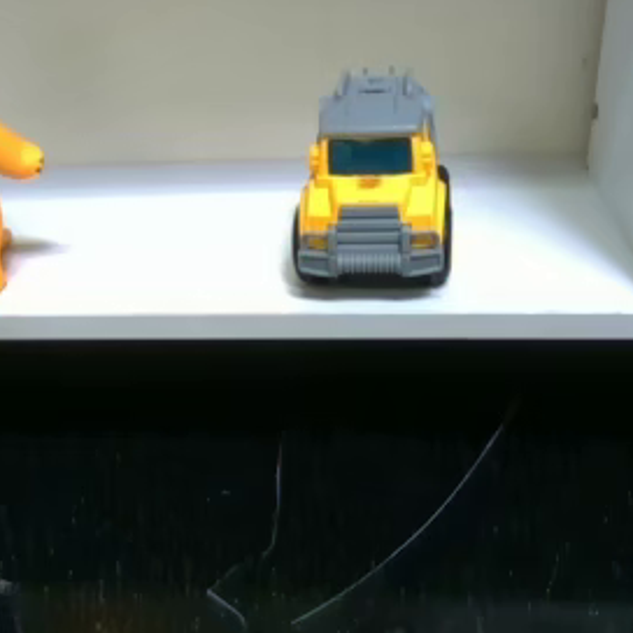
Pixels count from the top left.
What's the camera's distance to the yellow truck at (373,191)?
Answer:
10.9 in
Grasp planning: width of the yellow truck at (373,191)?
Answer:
2.1 in
